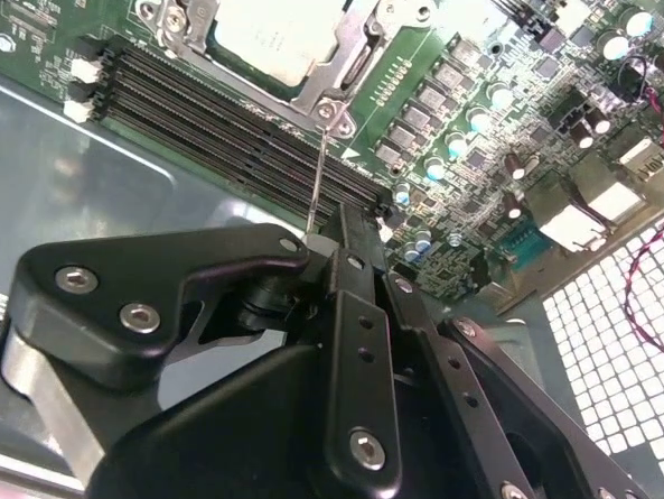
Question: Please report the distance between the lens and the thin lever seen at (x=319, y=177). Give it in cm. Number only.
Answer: 21.4

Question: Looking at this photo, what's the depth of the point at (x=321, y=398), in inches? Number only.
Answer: 2.8

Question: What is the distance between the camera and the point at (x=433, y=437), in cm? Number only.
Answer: 8.0

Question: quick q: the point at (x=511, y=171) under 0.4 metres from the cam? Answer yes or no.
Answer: yes

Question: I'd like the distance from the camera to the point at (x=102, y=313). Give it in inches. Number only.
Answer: 2.6

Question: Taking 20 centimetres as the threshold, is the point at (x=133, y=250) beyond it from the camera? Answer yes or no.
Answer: no

